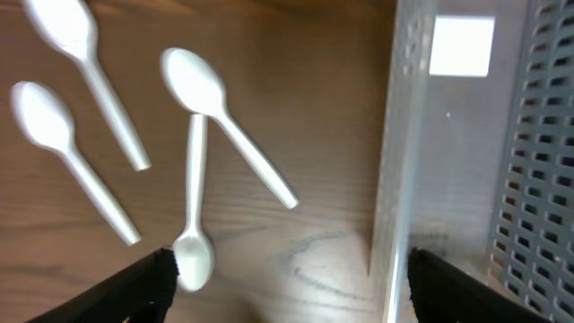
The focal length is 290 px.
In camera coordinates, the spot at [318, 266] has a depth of 27.2 centimeters.
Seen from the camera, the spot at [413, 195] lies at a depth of 25.7 centimeters.
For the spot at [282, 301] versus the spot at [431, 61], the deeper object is the spot at [282, 301].
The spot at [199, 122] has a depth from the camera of 24.9 centimeters.
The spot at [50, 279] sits 28.0 centimeters from the camera.
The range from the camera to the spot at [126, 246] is 27.2 centimeters.
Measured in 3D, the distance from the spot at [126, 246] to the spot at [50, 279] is 8.7 centimeters.
